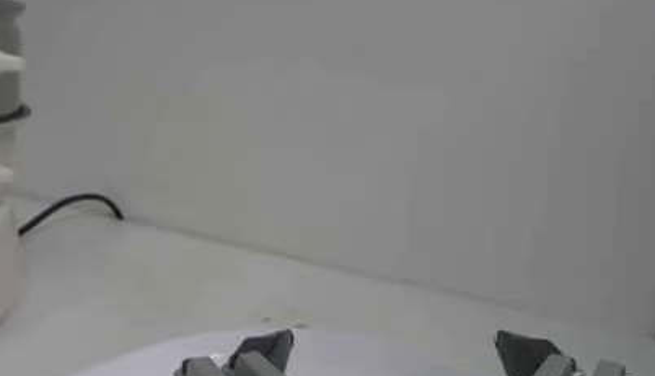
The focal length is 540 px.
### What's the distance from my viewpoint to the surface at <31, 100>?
Around 26.5 in

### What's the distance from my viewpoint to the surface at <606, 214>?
Around 19.9 in

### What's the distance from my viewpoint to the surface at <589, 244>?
Around 20.3 in

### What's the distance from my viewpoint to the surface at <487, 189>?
Around 21.1 in

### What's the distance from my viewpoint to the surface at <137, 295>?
Around 18.5 in

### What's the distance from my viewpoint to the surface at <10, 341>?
Around 14.8 in

